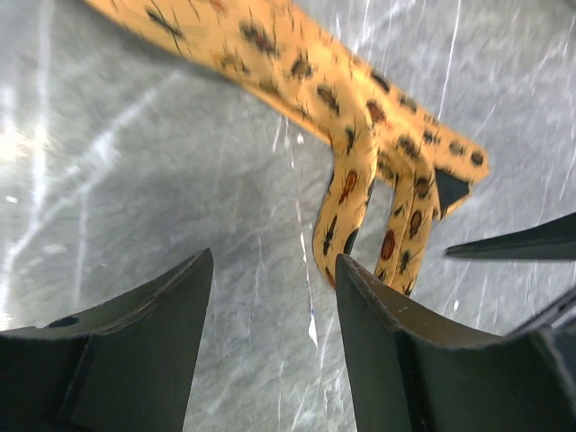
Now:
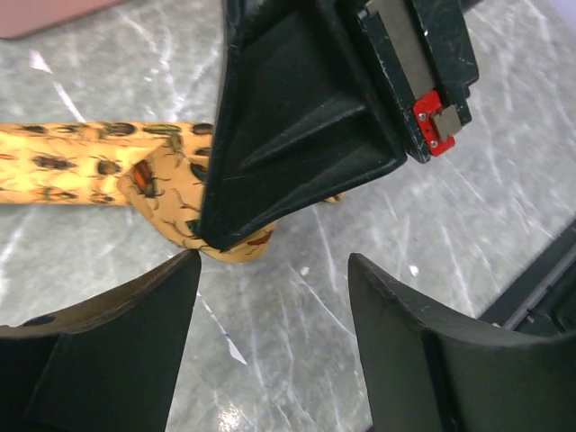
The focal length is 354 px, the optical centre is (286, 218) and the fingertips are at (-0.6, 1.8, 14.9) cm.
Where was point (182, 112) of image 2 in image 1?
[363, 47]
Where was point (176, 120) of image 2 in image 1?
[356, 53]
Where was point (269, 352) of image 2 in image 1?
[338, 339]
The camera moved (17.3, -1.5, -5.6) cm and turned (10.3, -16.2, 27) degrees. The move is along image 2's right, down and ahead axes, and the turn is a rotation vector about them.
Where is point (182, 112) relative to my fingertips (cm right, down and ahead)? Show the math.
Match in image 1: (363, 47)
Lens distortion: small
Corrected for the turn = (363, 47) rotated by (-10.3, 16.2, -27) degrees = (388, 71)
Parallax in x = 388 - 182 = 206 px
Pixels from centre = 388 - 286 = 102 px
Depth = (focal length * move right - pixels from centre * move ahead) / parallax = (354 * 17.3 - 102 * (-5.6)) / 206 = (6124.2 - (-571.2)) / 206 = 6695.4 / 206 = 32.5 cm
Right of the camera: about -9.7 cm
Down from the camera: about -9.8 cm
From the fingertips = (right, down, depth) - fingertips = (-9.7, -9.8, 32.5) - (-0.6, 1.8, 14.9) = (-9.1, -11.6, 17.6) cm
If I closed now, would that point be between the fingertips? no
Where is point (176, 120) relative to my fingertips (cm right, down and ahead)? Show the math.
Match in image 1: (356, 53)
Lens distortion: small
Corrected for the turn = (356, 53) rotated by (-10.3, 16.2, -27) degrees = (384, 79)
Parallax in x = 384 - 176 = 208 px
Pixels from centre = 384 - 286 = 98 px
Depth = (focal length * move right - pixels from centre * move ahead) / parallax = (354 * 17.3 - 98 * (-5.6)) / 208 = (6124.2 - (-548.8)) / 208 = 6673 / 208 = 32.1 cm
Right of the camera = (x - centre x) * depth / focal length = (176 - 286) * 32.1 / 354 = -10.0 cm
Down from the camera = (y - centre y) * depth / focal length = (120 - 218) * 32.1 / 354 = -8.9 cm
From the fingertips = (right, down, depth) - fingertips = (-10.0, -8.9, 32.1) - (-0.6, 1.8, 14.9) = (-9.4, -10.7, 17.2) cm
If I closed now, would that point be between the fingertips? no
